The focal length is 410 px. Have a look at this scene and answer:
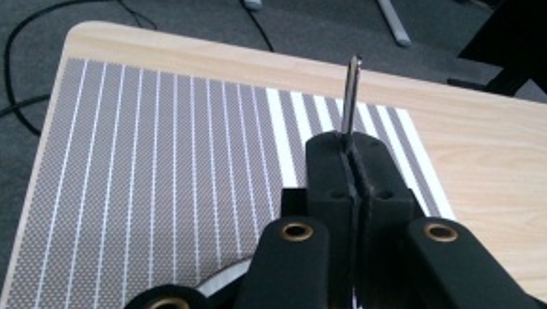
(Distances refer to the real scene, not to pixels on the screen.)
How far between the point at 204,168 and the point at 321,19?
1651 millimetres

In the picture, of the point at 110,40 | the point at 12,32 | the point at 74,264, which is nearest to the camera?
the point at 74,264

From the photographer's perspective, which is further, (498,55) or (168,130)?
(498,55)

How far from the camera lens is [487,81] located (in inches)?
76.80

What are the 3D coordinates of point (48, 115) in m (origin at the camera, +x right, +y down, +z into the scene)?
(-0.145, -0.025, 0.275)

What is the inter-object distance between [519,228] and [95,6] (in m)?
1.388

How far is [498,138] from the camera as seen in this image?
43.1cm

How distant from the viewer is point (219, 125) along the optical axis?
0.315 m

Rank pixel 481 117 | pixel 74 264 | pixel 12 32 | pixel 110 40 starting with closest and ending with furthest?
pixel 74 264 < pixel 110 40 < pixel 481 117 < pixel 12 32

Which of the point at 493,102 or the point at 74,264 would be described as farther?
the point at 493,102

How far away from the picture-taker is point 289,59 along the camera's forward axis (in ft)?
1.296

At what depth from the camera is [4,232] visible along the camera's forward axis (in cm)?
86.1

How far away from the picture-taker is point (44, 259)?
221 millimetres

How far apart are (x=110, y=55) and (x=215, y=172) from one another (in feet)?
0.425

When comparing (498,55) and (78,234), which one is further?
(498,55)

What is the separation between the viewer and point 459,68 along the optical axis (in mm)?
1945

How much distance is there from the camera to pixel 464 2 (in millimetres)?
2529

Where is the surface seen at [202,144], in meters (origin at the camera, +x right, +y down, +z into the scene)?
(-0.050, -0.008, 0.299)

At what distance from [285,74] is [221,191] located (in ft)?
0.486

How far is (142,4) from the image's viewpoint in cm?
145.5

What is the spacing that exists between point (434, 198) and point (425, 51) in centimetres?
179.3

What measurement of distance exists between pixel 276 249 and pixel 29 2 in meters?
1.480

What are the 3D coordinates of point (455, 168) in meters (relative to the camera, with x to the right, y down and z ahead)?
(0.172, 0.013, 0.375)
